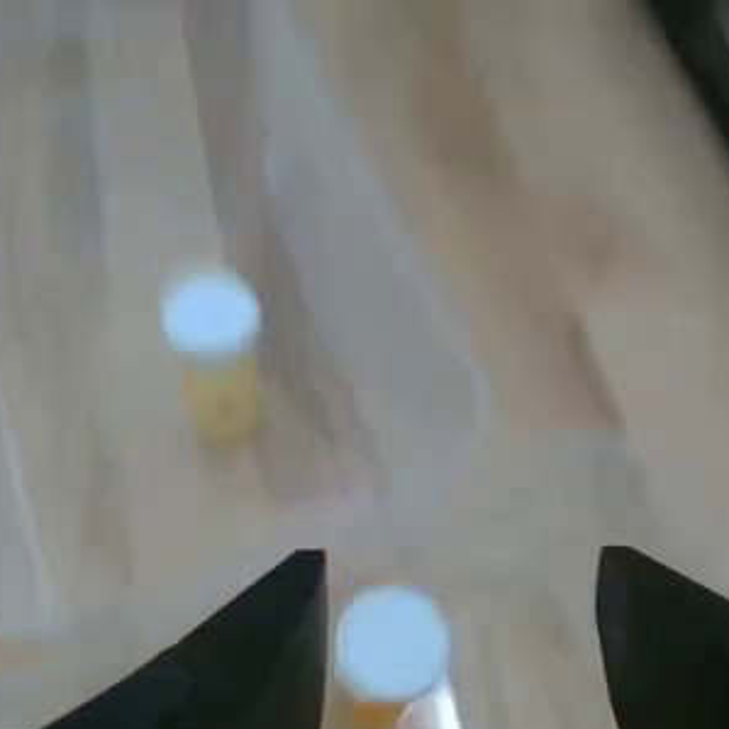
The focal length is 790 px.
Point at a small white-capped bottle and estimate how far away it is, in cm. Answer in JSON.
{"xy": [210, 301], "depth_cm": 22.2}
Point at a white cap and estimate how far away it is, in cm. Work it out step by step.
Position in the image: (393, 635)
Endpoints: (392, 586), (392, 700)
Apparent span = 700 - 586 = 114 px
True span: about 2.6 cm
Distance from the camera = focal length * true span / apparent span = 790 * 2.6 / 114 = 18.0 cm
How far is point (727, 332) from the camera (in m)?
0.315
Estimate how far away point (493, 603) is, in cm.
25.8
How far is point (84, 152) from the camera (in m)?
0.335
